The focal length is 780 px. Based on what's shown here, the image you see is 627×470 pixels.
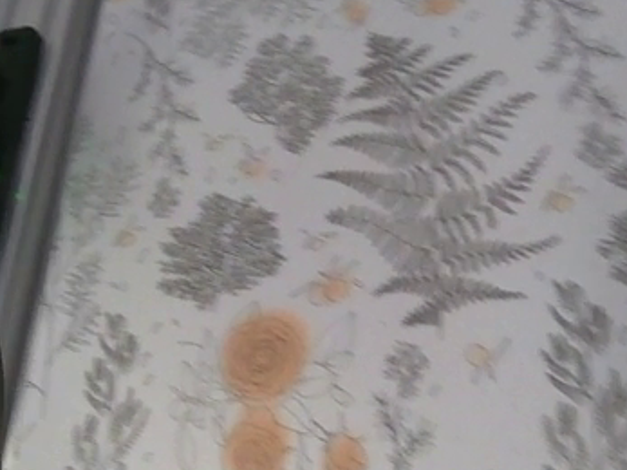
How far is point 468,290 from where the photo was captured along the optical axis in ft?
1.04

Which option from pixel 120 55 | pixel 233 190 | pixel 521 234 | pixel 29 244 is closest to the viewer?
pixel 521 234

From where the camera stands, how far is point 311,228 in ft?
1.16

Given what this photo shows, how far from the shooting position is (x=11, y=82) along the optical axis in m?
0.44

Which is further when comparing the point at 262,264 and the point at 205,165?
the point at 205,165

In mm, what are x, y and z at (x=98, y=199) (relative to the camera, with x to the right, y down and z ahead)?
(-111, -18, 402)

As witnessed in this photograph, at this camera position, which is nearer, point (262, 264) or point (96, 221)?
point (262, 264)

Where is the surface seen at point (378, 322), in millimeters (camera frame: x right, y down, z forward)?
(27, 37, 322)

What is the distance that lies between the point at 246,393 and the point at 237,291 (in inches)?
1.89

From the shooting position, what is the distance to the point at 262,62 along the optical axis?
1.334ft

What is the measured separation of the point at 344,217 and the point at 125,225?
115 mm

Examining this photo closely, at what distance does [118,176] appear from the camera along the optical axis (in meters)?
0.41

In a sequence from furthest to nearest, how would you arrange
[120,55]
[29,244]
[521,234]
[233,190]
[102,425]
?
1. [120,55]
2. [29,244]
3. [233,190]
4. [102,425]
5. [521,234]

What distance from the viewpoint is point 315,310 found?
13.15 inches

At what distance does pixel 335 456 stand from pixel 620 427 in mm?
107

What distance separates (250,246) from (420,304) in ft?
0.28

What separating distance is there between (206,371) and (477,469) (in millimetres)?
124

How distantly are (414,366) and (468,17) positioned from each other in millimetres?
174

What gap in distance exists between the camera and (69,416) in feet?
1.15

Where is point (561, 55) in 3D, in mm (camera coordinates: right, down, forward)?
(111, -80, 351)

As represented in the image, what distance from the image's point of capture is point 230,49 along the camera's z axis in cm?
41.9

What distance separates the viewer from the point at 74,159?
0.42 meters

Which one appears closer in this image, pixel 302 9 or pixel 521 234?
pixel 521 234
